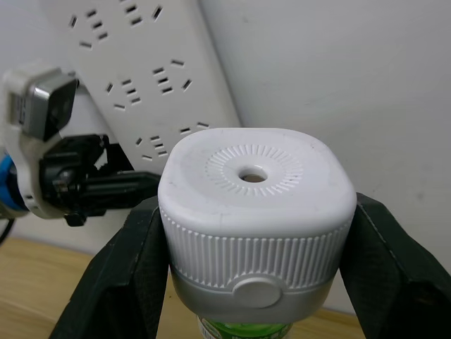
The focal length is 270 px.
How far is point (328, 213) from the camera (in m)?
0.066
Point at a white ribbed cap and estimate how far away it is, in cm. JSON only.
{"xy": [256, 247], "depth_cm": 6.5}
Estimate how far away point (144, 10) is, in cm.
16.5
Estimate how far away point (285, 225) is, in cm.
6.4
